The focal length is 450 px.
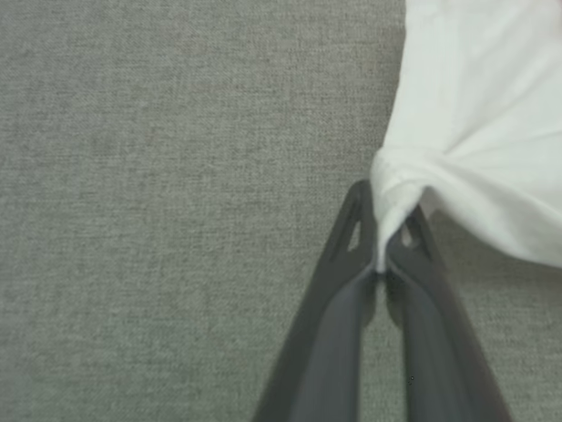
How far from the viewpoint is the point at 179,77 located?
0.540ft

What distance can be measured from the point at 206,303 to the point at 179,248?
1.9 cm

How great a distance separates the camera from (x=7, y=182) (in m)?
0.160

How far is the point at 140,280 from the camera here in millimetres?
145

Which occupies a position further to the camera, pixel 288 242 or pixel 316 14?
pixel 316 14

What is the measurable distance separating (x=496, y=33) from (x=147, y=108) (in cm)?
12.6

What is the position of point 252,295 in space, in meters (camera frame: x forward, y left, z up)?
(0.140, 0.008, -0.025)

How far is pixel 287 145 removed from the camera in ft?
0.495

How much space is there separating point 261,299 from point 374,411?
0.149 ft

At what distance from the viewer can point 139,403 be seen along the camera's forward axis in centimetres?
13.8

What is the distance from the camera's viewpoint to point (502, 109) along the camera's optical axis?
12.8cm

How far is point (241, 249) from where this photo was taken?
14.3cm

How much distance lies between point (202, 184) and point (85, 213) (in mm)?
37

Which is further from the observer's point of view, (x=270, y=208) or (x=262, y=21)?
(x=262, y=21)

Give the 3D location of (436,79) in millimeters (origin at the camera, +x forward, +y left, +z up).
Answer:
(133, -49, 42)

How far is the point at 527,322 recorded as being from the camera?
0.127 meters

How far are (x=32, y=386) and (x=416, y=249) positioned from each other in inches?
4.70

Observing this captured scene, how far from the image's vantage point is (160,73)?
16.6 cm

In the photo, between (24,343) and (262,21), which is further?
(262,21)

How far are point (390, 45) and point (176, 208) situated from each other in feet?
0.313

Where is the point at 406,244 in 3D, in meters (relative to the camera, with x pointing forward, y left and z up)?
(0.085, -0.024, -0.007)
